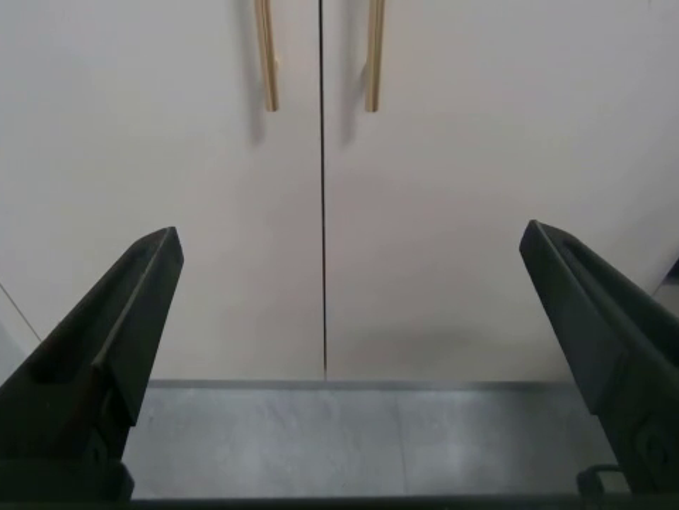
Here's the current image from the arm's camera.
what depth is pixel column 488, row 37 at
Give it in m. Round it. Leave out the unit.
0.33
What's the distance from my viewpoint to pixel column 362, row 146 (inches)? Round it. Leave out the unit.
15
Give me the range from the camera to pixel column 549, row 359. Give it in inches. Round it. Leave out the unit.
25
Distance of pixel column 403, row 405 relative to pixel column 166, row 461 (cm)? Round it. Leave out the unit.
39
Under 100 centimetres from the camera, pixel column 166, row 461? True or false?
True.
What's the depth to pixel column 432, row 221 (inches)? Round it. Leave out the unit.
18
